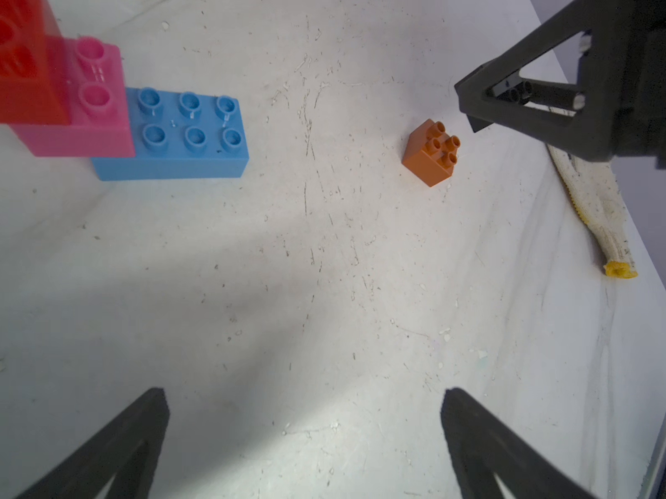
Does the bare table at x=305, y=268 fall at a range of less than 9 centimetres from the camera? (yes/no) no
Is the camera more than 40 centimetres away from the orange-brown brick at x=430, y=154? (yes/no) no
How distant is the bare table at x=305, y=268 from the surface at x=232, y=249? Answer in centimeters. 4.1 centimetres
What's the 3D distance the pink brick at x=88, y=104 to the whitish glove at x=589, y=208? Answer in centimeters. 45.3 centimetres
